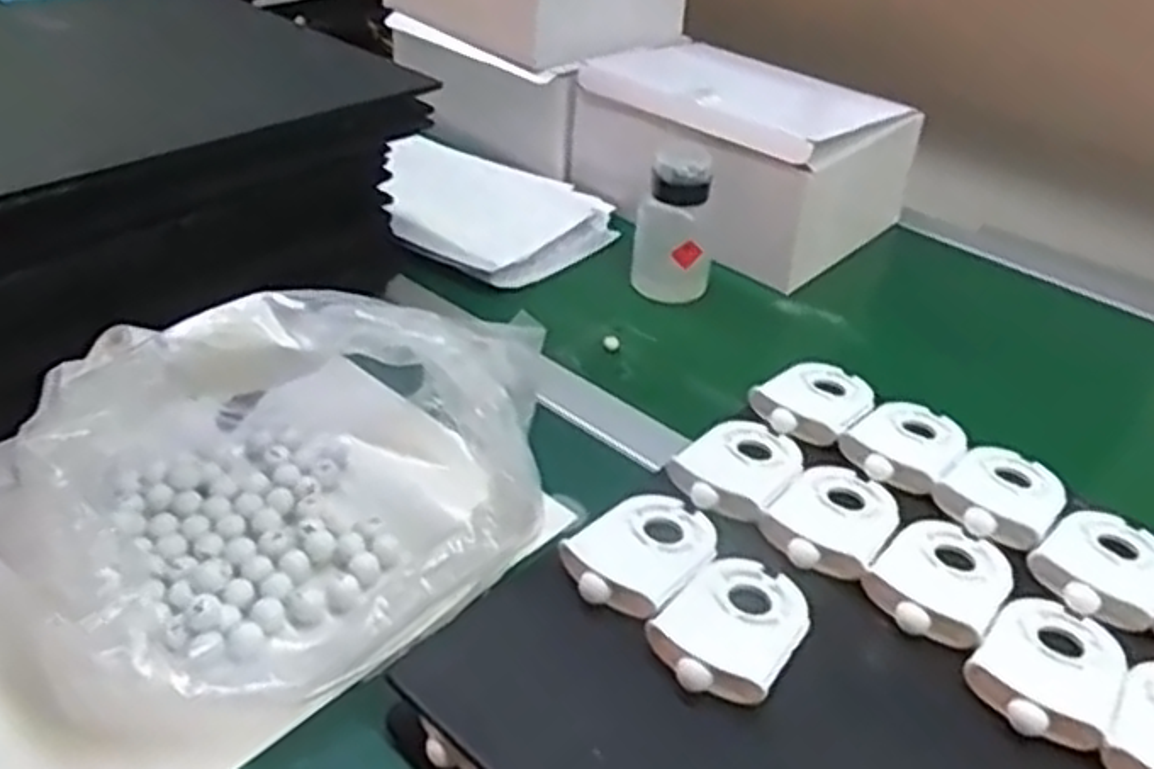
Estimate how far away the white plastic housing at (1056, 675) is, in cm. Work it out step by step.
Edges: (971, 655), (1109, 726)
Physical size ≈ 7.3 cm
Size in pixels = √((1109 - 971)² + (726 - 655)²) = 155 px
Focal length ≈ 1030 px
Distance = focal length · physical size / size in pixels = 1030 · 7.3 / 155 = 48.5 cm
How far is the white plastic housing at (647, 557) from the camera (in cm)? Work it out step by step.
Edges: (582, 599), (707, 516)
Physical size ≈ 7.7 cm
Size in pixels = √((707 - 582)² + (599 - 516)²) = 150 px
Distance = focal length · physical size / size in pixels = 1030 · 7.7 / 150 = 52.9 cm
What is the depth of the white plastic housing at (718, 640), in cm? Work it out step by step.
Edges: (788, 577), (680, 686)
Physical size ≈ 7.3 cm
Size in pixels = √((788 - 680)² + (686 - 577)²) = 153 px
Distance = focal length · physical size / size in pixels = 1030 · 7.3 / 153 = 49.1 cm
